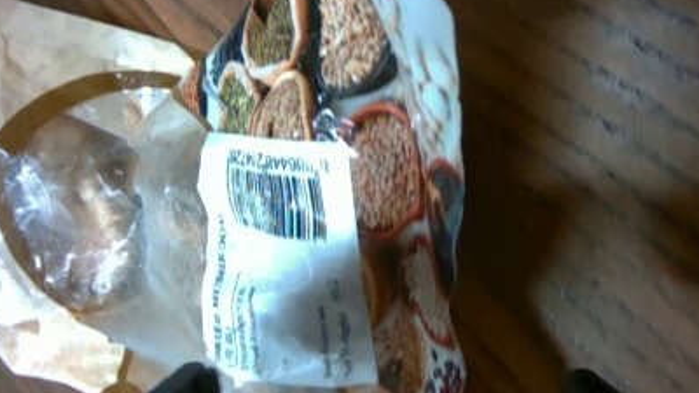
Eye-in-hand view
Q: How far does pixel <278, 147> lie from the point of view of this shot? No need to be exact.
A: The camera sees pixel <278, 147> at a depth of 0.10 meters.
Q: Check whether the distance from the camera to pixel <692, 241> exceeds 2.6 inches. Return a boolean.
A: True
